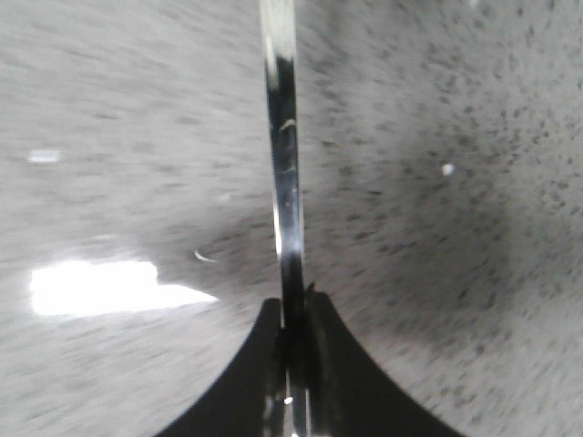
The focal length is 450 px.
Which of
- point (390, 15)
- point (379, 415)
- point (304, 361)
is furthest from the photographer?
point (390, 15)

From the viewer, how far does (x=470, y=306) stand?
5.91 inches

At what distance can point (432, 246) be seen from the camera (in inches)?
5.80

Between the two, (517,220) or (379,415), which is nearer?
(379,415)

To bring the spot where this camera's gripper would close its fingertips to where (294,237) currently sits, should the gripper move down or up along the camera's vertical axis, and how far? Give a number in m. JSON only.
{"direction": "up", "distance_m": 0.025}

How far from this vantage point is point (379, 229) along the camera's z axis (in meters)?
0.146

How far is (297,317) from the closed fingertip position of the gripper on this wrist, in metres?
0.014

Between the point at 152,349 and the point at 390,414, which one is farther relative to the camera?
the point at 152,349

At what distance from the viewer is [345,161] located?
143 millimetres

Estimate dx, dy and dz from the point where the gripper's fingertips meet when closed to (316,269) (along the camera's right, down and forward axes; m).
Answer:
(0.006, -0.012, 0.032)

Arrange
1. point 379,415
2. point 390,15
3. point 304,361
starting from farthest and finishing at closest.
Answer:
point 390,15 → point 304,361 → point 379,415

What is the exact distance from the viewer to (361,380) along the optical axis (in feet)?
0.248

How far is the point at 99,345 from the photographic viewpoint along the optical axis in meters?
0.153

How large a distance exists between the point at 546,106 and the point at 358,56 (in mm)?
61

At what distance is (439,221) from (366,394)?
0.087 m

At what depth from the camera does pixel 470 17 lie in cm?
13.7

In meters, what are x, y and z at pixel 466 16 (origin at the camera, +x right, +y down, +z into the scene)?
(0.054, -0.058, 0.137)

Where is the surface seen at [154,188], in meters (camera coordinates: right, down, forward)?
(-0.043, -0.006, 0.145)

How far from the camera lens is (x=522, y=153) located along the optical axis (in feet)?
0.469

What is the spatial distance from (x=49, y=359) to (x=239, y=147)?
0.097 metres

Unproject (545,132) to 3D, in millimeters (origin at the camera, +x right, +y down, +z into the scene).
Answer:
(81, -24, 142)

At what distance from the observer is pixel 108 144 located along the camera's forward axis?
143 mm

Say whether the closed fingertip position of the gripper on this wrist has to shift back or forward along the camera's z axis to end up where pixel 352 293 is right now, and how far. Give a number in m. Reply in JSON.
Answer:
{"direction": "forward", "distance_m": 0.033}

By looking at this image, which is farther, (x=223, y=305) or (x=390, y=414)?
(x=223, y=305)

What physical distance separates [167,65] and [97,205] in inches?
1.96

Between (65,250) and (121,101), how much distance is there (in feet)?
0.171

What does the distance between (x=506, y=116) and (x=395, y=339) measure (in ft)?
0.263
